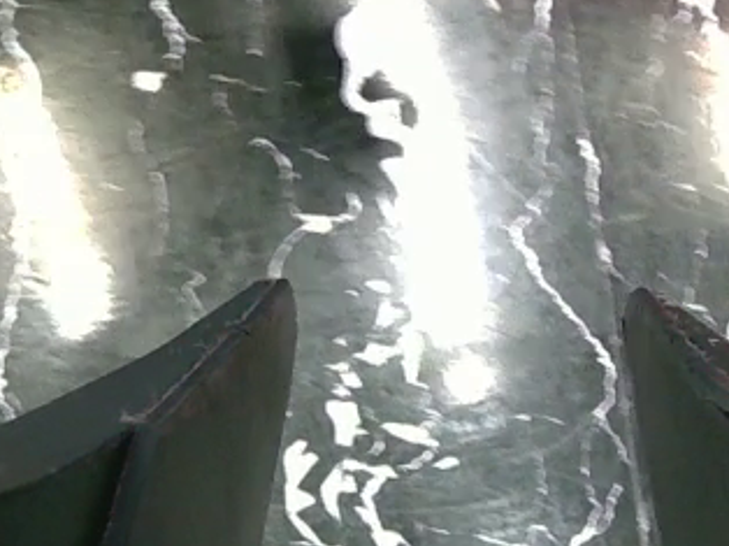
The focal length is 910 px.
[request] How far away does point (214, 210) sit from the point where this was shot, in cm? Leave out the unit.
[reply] 25.0
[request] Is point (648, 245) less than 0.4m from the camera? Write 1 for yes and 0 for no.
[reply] 1
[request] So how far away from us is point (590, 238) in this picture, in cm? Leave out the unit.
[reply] 26.5
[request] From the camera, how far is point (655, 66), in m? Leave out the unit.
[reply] 0.250
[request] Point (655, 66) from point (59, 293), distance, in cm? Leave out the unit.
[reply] 17.6
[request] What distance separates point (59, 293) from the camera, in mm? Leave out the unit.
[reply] 252
